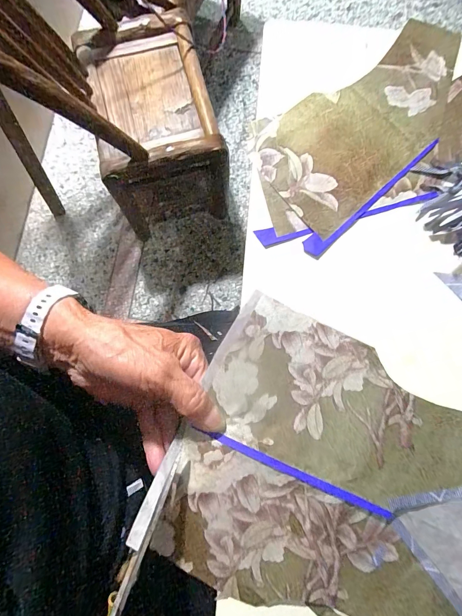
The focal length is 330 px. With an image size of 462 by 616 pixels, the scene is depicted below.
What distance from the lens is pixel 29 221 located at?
96.3cm

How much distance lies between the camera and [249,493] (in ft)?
0.784

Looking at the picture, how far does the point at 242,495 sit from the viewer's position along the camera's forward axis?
0.239 meters

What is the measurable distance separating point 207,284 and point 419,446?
0.752 m

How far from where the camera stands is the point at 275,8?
3.695ft

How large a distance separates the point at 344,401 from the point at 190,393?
115mm

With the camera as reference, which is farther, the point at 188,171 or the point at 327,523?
the point at 188,171

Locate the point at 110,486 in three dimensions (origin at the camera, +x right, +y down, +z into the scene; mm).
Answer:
(-104, 155, 290)

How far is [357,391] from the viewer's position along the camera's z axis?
0.250 meters

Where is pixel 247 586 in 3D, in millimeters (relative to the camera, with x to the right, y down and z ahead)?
(11, 192, 228)

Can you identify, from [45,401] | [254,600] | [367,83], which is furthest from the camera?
[367,83]

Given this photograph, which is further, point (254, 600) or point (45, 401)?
point (45, 401)

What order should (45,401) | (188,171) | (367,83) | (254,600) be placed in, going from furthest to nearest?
(188,171) > (367,83) > (45,401) > (254,600)

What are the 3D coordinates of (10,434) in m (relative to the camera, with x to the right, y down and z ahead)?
(-0.172, 0.098, 0.262)

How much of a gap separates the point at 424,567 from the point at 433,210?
10.55 inches

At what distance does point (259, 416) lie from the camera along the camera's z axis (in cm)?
25.0

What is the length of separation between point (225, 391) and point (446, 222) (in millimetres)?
224

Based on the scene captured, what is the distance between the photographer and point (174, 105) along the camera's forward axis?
2.331ft

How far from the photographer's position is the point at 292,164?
0.932ft

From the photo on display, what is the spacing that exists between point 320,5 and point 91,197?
3.181 ft

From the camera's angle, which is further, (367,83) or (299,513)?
(367,83)

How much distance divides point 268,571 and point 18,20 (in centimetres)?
80.0

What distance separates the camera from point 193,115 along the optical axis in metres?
0.703
